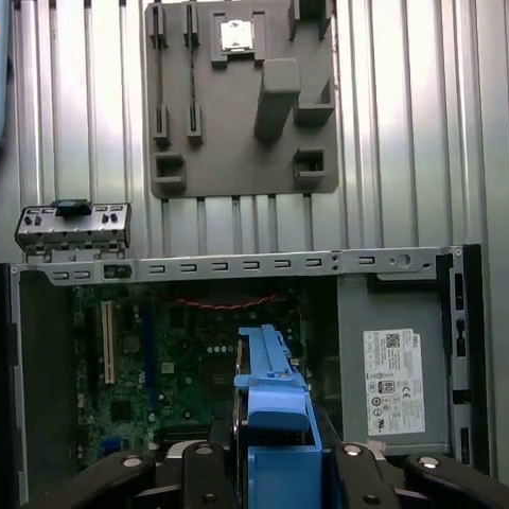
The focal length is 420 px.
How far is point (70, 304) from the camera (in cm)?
44.1
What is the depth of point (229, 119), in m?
0.466
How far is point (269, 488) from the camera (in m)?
0.112
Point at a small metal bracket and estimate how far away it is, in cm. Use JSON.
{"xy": [73, 228], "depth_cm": 33.6}
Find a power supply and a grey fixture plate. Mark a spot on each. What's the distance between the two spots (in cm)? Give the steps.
Power supply: at (393, 372), depth ≈ 31.1 cm
Grey fixture plate: at (241, 95), depth ≈ 46.6 cm
Offset in the image plane ≈ 29.0 cm
Depth offset = 46.6 - 31.1 = 15.5 cm
Total distance = √(offset in the image plane² + depth offset²) = √(29.0² + 15.5²) = 32.9 cm
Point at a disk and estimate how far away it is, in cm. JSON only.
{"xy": [267, 404], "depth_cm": 12.1}
